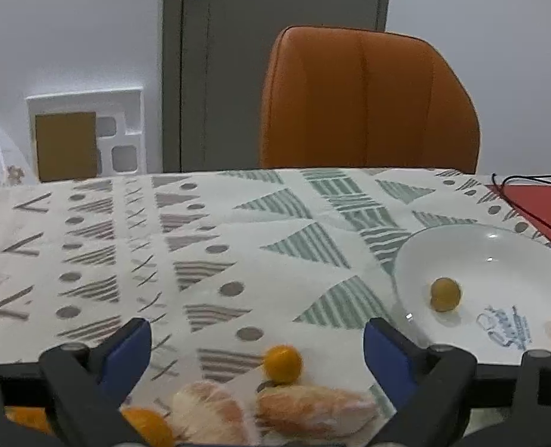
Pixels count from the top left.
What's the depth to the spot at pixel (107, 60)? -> 145.7 centimetres
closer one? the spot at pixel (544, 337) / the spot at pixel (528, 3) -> The spot at pixel (544, 337)
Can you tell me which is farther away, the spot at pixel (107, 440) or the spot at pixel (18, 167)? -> The spot at pixel (18, 167)
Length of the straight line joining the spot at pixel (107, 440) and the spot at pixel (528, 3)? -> 126.4 centimetres
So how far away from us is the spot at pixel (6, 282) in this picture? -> 31.1 centimetres
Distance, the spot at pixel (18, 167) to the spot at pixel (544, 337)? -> 159.2 centimetres
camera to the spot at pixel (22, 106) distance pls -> 143.9 centimetres
